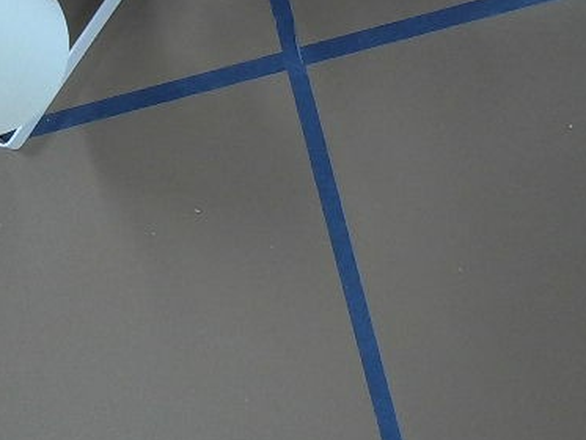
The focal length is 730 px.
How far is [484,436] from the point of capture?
14.61 inches

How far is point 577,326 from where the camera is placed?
36.9 centimetres

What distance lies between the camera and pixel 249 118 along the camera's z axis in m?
0.373

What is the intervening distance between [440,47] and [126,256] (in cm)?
19.2

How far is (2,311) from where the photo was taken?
37.7 cm

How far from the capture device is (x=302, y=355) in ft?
1.224

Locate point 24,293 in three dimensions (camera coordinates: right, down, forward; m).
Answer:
(-0.139, 0.038, 0.377)

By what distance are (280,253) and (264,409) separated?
0.261 feet

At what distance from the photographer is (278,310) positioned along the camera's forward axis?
37.3 centimetres

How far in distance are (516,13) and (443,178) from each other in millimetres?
91

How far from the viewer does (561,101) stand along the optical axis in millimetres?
369

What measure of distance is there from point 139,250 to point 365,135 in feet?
0.426

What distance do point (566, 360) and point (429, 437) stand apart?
0.078m

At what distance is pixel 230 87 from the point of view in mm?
373

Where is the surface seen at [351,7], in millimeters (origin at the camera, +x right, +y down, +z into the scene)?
(30, -109, 371)

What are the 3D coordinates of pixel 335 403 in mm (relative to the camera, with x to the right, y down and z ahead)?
(21, 93, 373)

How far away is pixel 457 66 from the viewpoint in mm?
370

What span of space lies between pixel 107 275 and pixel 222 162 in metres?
0.083
